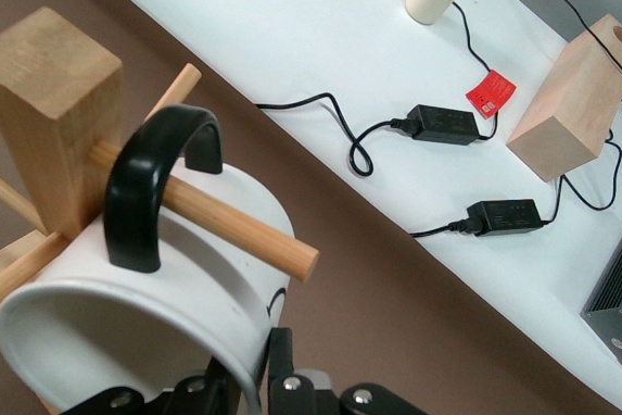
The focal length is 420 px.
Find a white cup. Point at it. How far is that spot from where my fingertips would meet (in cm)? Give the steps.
Where the fingertips would meet: pixel (255, 353), depth ≈ 16.4 cm
White cup: pixel (97, 326), depth ≈ 17.9 cm
Ahead = object depth - fingertip depth = 17.9 - 16.4 = 1.5 cm
Right of the fingertips ≈ -6.9 cm
Down from the fingertips ≈ -0.6 cm
Total distance = √(ahead² + right² + down²) = √(1.5² + (-6.9)² + (-0.6)²) = 7.1 cm
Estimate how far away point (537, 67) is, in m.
0.820
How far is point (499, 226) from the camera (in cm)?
58.6
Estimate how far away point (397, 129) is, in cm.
62.7
